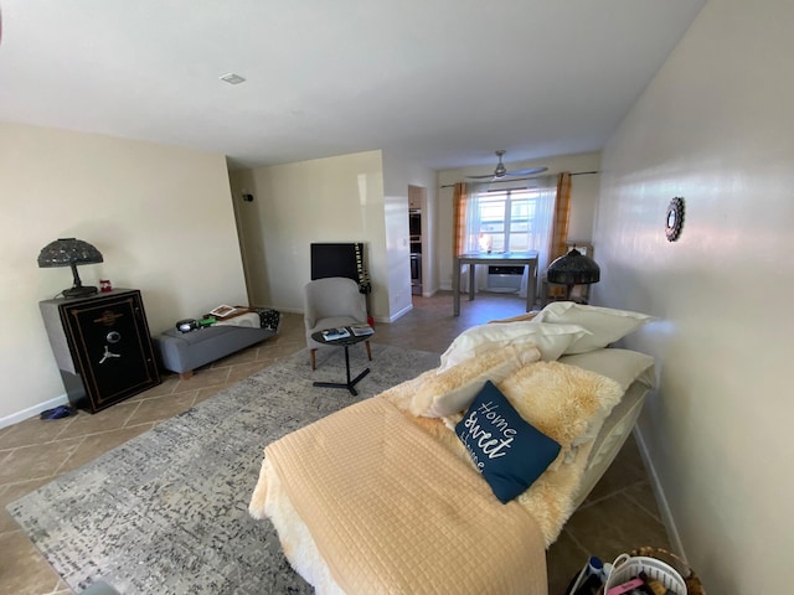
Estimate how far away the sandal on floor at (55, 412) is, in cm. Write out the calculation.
Opposite edges: (40, 418), (74, 409)
Actual span ~ 28.9 cm
Span in pixels = sqrt((74 - 40)**2 + (418 - 409)**2) = 35 px
Focal length ~ 330 px
Distance from the camera = focal length * actual span / span in pixels = 330 * 28.9 / 35 = 272.5 cm
